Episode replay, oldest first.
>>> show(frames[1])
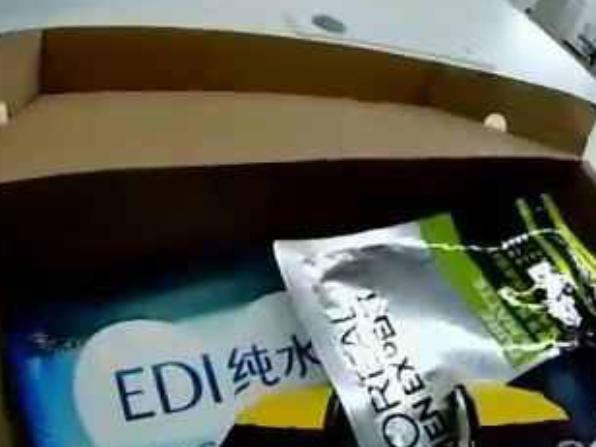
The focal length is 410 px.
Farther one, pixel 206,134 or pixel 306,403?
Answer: pixel 206,134
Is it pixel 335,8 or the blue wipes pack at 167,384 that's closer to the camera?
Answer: the blue wipes pack at 167,384
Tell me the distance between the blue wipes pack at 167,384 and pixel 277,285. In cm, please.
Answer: approximately 5.6 centimetres
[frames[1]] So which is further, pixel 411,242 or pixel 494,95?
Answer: pixel 494,95
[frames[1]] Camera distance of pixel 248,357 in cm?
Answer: approximately 13.8 centimetres
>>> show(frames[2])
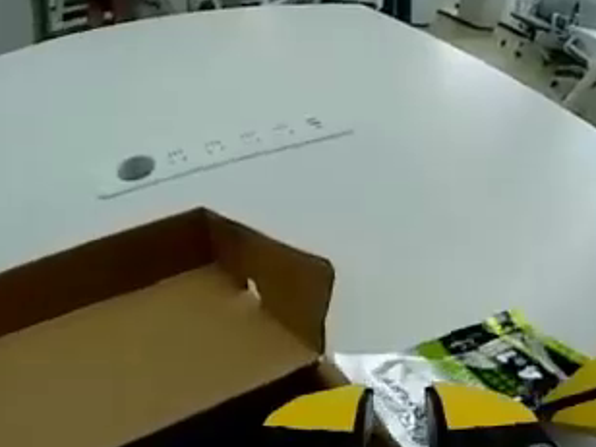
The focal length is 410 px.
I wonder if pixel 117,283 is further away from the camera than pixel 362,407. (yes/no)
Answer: yes
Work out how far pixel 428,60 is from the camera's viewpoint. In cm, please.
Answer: approximately 69.7 centimetres
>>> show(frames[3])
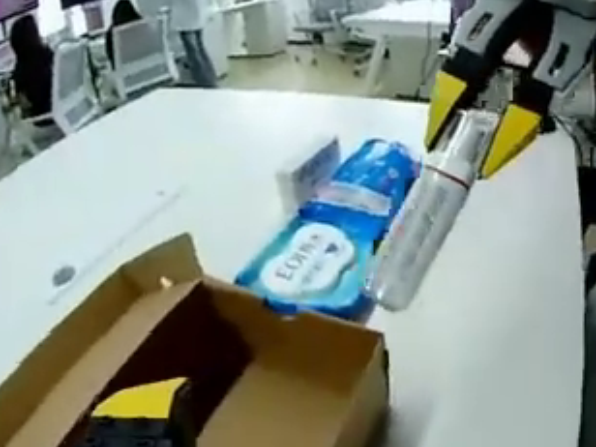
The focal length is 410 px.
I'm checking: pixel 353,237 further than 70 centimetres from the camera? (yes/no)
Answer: no
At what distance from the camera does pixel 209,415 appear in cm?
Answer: approximately 31.2 centimetres
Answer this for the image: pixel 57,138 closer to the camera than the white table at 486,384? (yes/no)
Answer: no
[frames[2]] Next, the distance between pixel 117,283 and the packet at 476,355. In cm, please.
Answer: approximately 24.4 centimetres
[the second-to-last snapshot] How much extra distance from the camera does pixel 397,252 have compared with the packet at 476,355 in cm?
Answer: approximately 9.2 centimetres
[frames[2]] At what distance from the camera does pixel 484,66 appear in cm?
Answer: approximately 72.3 centimetres
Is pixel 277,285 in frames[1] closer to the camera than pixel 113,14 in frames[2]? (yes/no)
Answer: yes
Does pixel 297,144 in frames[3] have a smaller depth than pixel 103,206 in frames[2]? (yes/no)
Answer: no
